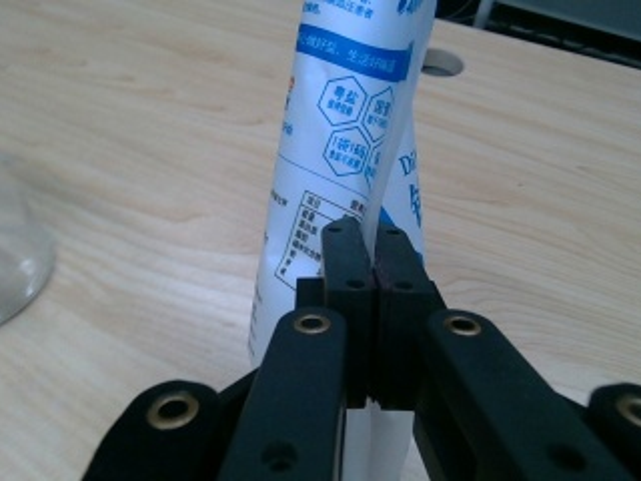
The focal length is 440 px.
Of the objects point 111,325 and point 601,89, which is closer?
point 111,325

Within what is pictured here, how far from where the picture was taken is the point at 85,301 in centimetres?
22.1

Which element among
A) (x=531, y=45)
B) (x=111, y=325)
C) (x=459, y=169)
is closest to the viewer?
(x=111, y=325)

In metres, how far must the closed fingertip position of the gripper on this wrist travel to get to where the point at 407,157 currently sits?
0.04

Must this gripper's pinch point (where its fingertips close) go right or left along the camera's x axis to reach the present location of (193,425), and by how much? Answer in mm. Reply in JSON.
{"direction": "left", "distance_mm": 26}

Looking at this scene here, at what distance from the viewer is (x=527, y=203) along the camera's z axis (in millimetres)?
281

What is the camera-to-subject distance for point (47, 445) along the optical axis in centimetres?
17.8

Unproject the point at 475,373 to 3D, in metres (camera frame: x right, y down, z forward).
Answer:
(0.022, 0.019, 0.061)

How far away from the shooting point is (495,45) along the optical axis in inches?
16.28

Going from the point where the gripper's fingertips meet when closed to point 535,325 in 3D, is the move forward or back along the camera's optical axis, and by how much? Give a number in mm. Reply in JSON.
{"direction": "forward", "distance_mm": 112}

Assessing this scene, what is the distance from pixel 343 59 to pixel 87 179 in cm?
22.5

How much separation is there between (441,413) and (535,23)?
1.64 meters

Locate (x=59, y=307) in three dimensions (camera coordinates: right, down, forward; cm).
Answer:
(-13.1, 3.4, 21.8)

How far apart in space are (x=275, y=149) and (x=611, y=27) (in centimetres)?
147.8

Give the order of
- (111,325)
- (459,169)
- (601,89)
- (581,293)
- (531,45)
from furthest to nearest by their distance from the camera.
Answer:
(531,45) → (601,89) → (459,169) → (581,293) → (111,325)

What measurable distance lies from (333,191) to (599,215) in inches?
9.00

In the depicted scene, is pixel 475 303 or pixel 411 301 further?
pixel 475 303

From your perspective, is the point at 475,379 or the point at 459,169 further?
the point at 459,169

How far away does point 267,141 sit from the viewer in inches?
12.09

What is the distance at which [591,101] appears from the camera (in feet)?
1.18

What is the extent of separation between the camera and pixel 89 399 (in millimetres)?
191

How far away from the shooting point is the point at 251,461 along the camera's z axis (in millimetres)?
48

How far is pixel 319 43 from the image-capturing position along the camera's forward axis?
0.11 metres

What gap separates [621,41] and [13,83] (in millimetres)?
1589

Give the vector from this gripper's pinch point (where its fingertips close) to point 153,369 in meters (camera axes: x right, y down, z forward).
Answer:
(-0.087, 0.053, 0.088)

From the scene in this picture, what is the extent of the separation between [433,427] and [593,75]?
0.43m

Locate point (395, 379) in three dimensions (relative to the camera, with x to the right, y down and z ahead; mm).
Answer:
(14, 26, 81)
